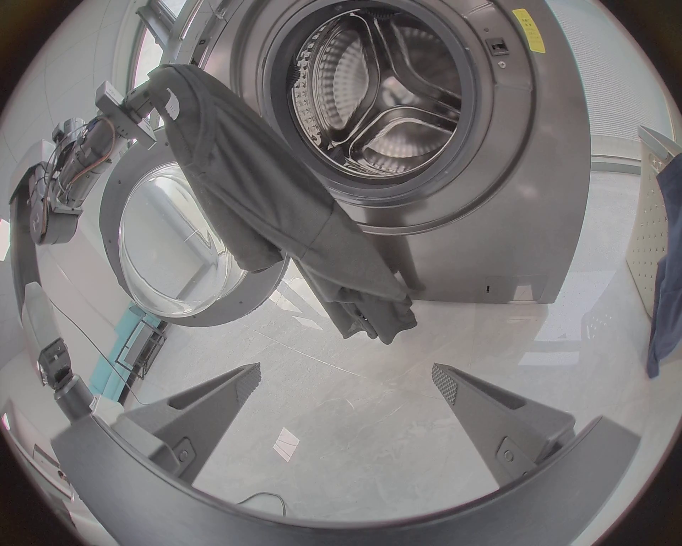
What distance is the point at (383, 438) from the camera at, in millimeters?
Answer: 296 mm
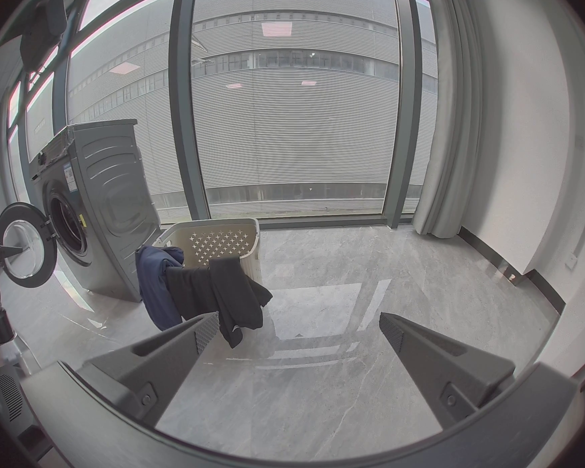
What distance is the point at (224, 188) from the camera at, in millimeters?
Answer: 1223 mm
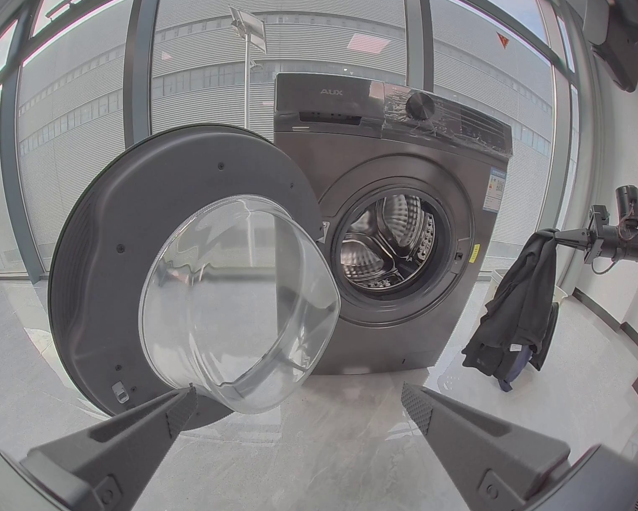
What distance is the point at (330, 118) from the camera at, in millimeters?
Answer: 396 mm
